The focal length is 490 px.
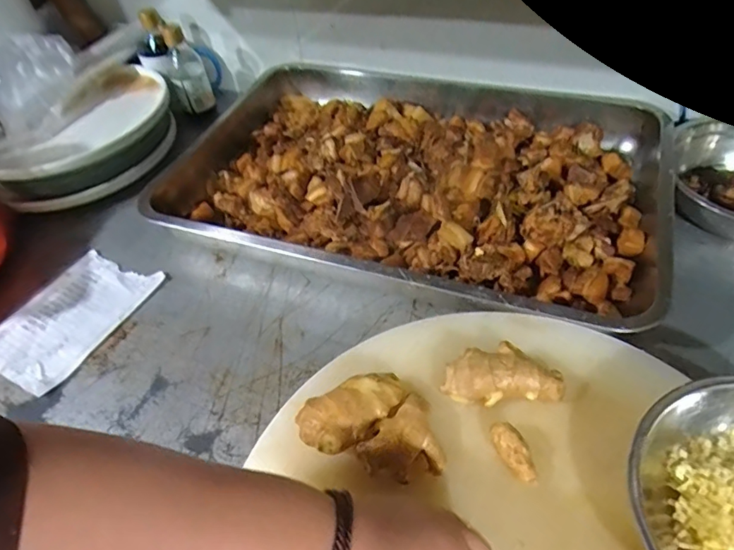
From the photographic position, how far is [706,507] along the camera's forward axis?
330mm

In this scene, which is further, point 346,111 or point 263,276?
point 346,111

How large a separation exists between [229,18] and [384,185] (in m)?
0.416

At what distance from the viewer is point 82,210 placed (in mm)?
710

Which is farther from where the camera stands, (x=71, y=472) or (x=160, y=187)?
(x=160, y=187)

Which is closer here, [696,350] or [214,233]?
[696,350]

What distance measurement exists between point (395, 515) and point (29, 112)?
2.598 ft

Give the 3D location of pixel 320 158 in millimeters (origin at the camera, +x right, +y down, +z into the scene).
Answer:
(-62, -154, 650)

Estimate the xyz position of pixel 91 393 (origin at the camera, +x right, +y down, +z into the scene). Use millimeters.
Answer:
(-283, 122, 508)

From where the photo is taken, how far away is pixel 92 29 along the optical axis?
84.6 cm

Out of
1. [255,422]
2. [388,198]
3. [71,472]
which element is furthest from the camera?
[388,198]

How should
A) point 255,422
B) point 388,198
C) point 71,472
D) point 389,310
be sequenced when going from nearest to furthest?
point 71,472 → point 255,422 → point 389,310 → point 388,198

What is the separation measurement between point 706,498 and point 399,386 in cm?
22.3

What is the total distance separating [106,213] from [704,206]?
0.776 metres

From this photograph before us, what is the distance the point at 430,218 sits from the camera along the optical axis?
551mm

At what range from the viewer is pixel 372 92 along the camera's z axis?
2.628 ft

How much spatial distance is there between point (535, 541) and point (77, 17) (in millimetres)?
950

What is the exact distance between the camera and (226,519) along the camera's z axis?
238mm

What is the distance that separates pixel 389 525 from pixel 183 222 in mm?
436

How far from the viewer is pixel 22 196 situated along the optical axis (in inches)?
26.28

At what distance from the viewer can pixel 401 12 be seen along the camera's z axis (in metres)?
0.703

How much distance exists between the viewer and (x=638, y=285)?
1.649ft

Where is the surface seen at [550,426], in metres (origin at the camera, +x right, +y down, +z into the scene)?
(0.147, 0.121, 0.396)
